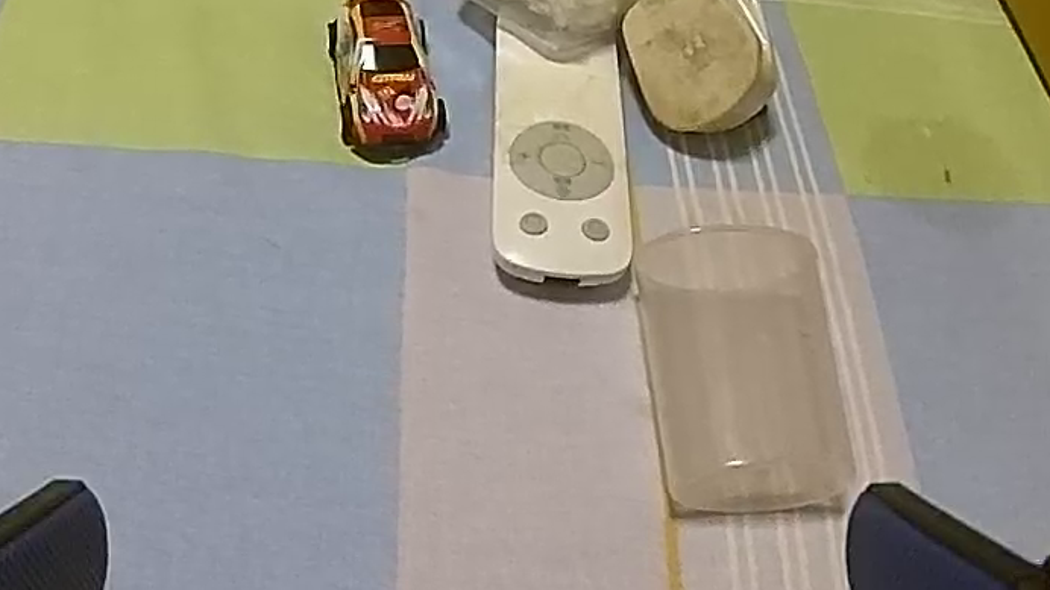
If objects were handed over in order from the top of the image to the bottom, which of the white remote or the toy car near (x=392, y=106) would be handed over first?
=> the toy car
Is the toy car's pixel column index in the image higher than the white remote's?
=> no
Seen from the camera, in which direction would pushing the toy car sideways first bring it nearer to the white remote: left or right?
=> right
